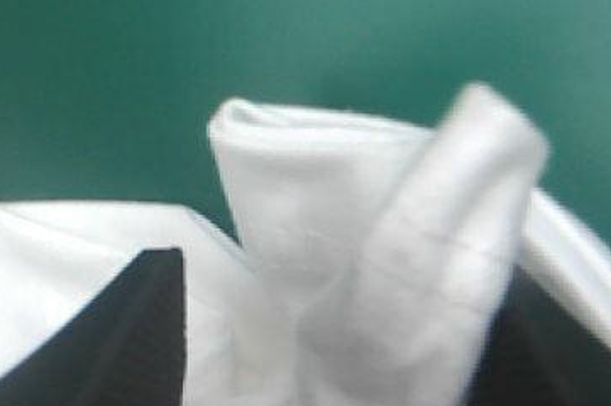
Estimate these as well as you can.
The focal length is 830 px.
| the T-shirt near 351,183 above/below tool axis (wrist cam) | Up by 1.3 cm. |
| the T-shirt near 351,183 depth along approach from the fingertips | 1.5 cm. |
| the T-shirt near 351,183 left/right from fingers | Right by 0.4 cm. |
